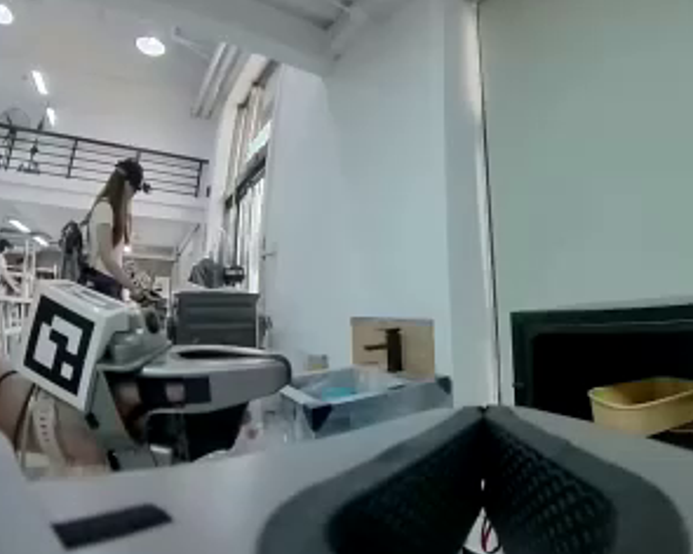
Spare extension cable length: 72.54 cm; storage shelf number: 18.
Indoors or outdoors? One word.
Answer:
Indoors
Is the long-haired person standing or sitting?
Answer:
Standing
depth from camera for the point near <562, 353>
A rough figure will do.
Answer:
45 centimeters
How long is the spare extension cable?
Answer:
72.54 cm
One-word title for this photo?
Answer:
Robotics
